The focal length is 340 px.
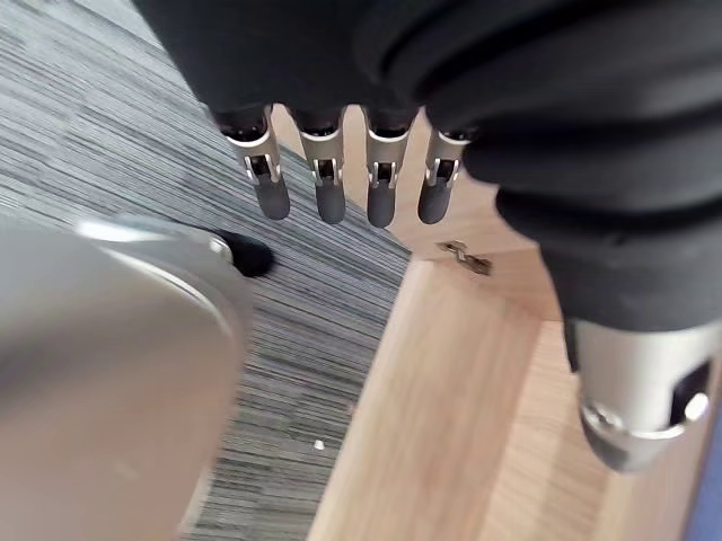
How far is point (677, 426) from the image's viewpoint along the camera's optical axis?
7.6cm

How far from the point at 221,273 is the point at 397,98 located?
21.3 cm

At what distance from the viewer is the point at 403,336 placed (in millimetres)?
649

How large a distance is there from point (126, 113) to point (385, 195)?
21.40 inches

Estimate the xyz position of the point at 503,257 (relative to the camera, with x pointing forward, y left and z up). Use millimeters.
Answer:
(509, -196, 34)

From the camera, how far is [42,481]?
0.115 metres

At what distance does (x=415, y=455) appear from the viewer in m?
0.651

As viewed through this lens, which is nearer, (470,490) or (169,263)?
(169,263)

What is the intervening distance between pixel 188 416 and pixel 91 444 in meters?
0.042

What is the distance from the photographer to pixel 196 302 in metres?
0.193

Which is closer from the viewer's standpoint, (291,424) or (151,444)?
(151,444)

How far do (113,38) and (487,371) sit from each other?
857 mm

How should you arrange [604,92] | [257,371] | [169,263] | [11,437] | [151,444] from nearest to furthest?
[604,92] < [11,437] < [151,444] < [169,263] < [257,371]

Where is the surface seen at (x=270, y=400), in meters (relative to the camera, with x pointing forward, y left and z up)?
(0.595, 0.176, -0.209)

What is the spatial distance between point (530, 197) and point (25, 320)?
17.4 centimetres

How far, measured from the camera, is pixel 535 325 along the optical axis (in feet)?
2.565

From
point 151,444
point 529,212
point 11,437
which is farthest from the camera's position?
point 151,444

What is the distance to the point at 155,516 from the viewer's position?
0.481ft

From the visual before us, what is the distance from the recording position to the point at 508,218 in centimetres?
6.7

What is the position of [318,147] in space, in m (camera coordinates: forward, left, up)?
(0.135, 0.021, 0.053)

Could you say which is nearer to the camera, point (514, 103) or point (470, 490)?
point (514, 103)

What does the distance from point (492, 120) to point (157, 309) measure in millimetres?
175

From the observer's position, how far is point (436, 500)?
668 millimetres
